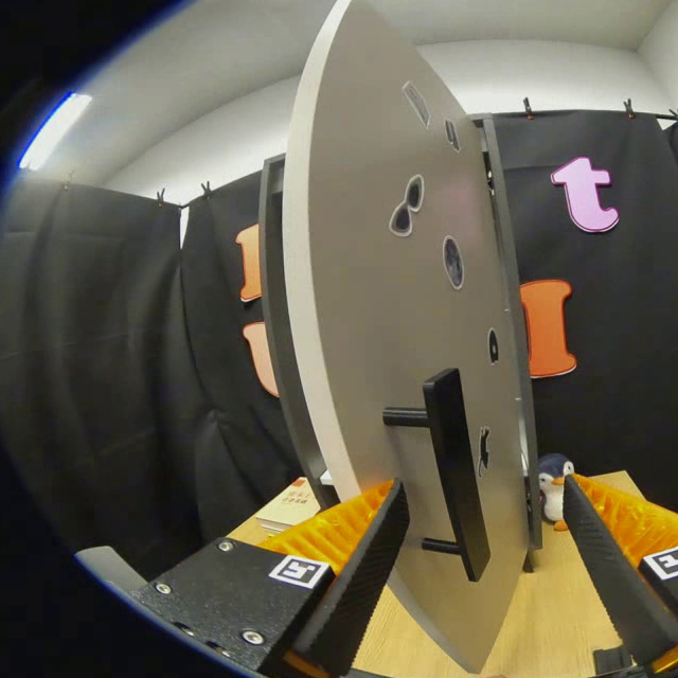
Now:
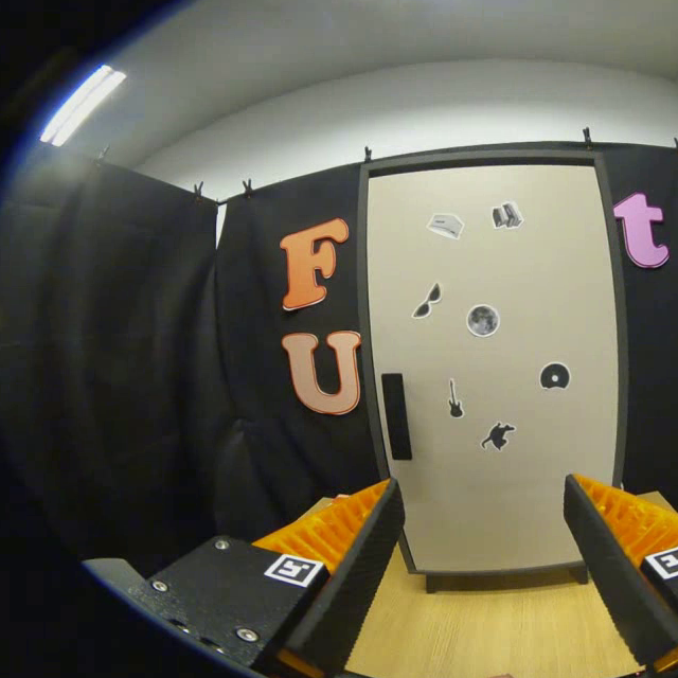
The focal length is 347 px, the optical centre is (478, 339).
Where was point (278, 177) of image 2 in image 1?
[233, 176]
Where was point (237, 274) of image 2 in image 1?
[200, 272]
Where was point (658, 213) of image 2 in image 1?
[604, 176]
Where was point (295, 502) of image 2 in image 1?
[270, 489]
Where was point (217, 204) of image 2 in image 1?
[180, 208]
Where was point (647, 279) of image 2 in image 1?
[597, 244]
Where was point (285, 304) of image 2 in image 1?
[243, 296]
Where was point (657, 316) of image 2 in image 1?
[609, 282]
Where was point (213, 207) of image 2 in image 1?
[176, 210]
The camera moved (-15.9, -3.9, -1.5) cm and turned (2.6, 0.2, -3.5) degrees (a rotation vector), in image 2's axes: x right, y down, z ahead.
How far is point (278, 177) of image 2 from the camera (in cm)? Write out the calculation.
Match in image 1: (233, 176)
Lens distortion: too large to triangulate
Estimated depth ~ 103.5 cm
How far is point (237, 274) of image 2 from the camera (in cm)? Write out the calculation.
Match in image 1: (200, 272)
Lens distortion: too large to triangulate
Estimated depth ~ 94.7 cm
